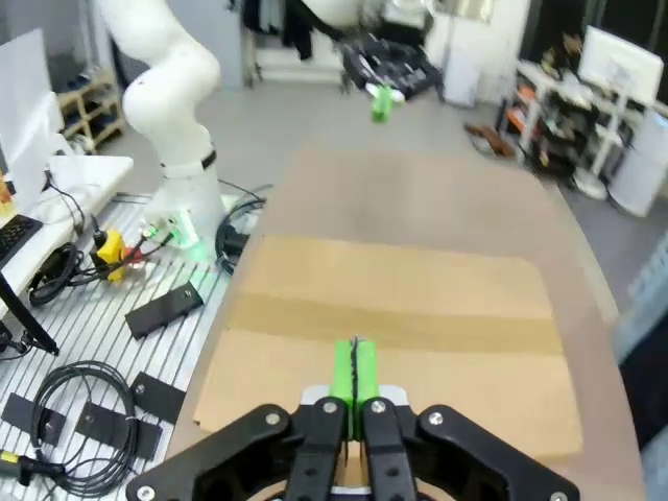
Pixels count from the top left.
Operator: Range to the box near 406,335, in feet?
Robot: 1.1 feet
Operator: Given the spot at 493,271 and the spot at 366,126, return the one farther from the camera.
Robot: the spot at 366,126
Operator: how about the spot at 191,443, is it farther than 3 feet from the camera
Robot: no
Operator: Please report how much more distance separates the camera from the spot at 222,74 than from the spot at 507,163. (Unit: feet)
Robot: 2.5 feet
Operator: Looking at this photo, is the spot at 138,179 or the spot at 500,450 farther from where the picture was taken?
Robot: the spot at 138,179
